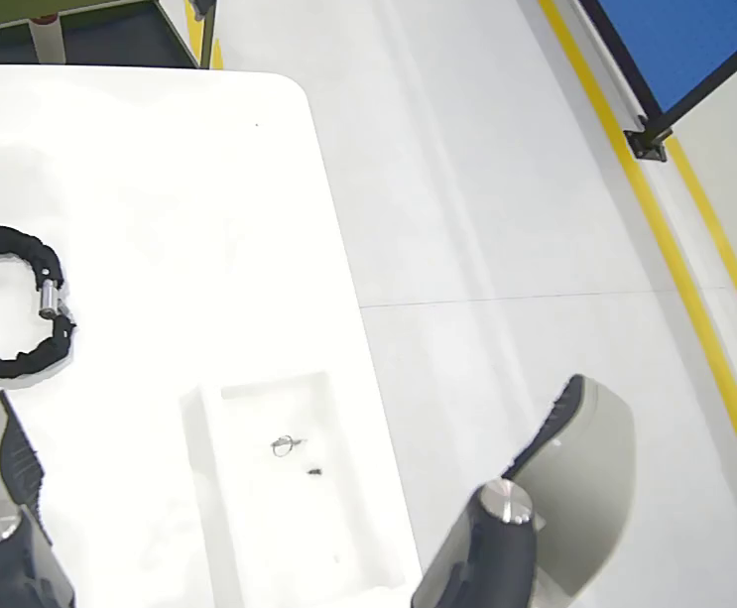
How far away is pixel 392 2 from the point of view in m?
1.975

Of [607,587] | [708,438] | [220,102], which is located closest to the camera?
[220,102]

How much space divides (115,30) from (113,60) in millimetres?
106

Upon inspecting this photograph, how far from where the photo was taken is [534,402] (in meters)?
1.445

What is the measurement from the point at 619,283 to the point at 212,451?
1686mm

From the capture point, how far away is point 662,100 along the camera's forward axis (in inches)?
87.61

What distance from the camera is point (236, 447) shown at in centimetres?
48.9

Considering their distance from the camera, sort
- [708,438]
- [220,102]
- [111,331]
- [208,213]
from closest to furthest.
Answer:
1. [111,331]
2. [208,213]
3. [220,102]
4. [708,438]

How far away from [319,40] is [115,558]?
5.811 ft

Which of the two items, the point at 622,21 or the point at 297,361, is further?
the point at 622,21

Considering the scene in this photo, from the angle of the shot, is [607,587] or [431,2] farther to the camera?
[431,2]

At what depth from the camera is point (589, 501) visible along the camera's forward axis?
0.280ft

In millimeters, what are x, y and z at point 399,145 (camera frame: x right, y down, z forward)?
(87, -520, 1665)

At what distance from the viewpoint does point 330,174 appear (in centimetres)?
150.2

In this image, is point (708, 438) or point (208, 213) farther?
point (708, 438)

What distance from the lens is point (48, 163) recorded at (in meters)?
0.555

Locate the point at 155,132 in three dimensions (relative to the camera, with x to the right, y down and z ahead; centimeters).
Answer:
(-29.1, -23.8, 63.1)

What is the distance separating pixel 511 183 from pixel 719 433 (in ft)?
3.550

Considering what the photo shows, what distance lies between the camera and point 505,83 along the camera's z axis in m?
2.033

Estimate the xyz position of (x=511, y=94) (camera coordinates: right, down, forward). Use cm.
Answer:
(53.0, -79.9, 202.2)

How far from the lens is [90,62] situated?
3.454 ft

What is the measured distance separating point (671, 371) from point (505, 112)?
1086 mm

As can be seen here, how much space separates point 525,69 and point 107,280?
2067 millimetres
